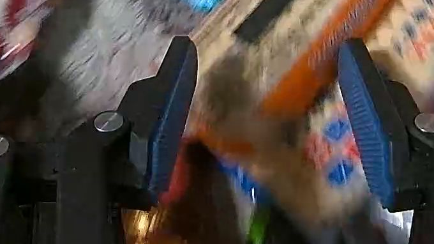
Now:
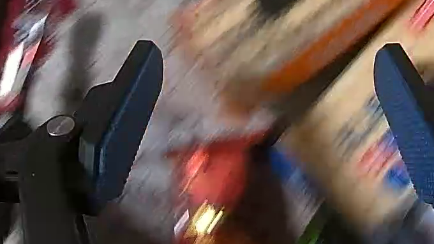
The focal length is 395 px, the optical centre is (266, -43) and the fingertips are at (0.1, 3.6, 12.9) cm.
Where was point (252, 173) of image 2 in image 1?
[193, 171]
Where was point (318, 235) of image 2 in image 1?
[262, 236]
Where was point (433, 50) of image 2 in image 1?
[383, 41]
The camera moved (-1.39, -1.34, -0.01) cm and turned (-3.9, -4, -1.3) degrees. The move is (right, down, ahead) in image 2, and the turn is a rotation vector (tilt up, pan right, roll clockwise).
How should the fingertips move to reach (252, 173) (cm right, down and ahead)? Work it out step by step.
In image 1: (193, 171)
Lens distortion: large, but it has little effect on this depth
Without the rotation = (193, 171) rotated by (3.9, 4, 1.3) degrees = (219, 134)
Shift in y = 134 - 173 = -39 px
Pixels from centre = 134 - (-43) = 177 px
Depth = (focal length * move down - pixels from centre * move ahead) / shift = (395 * (-1.34) - 177 * (-0.01)) / (-39) = (-529.3 - (-1.77)) / (-39) = -527.53 / (-39) = 13.5 cm
Right of the camera ≈ -0.5 cm
Down from the camera ≈ 8.3 cm
Offset = (right, down, depth) - fingertips = (-0.5, 8.3, 13.5) - (0.1, 3.6, 12.9) = (-0.6, 4.7, 0.6) cm
Would the fingertips close on that exact spot? no
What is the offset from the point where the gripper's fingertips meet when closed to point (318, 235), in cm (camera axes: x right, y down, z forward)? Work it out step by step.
In image 1: (262, 236)
Lens distortion: too large to triangulate
Depth by eye ≈ 11.4 cm
Right of the camera ≈ 1.9 cm
Down from the camera ≈ 9.9 cm
Offset = (right, down, depth) - fingertips = (1.9, 9.9, 11.4) - (0.1, 3.6, 12.9) = (1.8, 6.3, -1.5) cm
Would the fingertips close on that exact spot? no
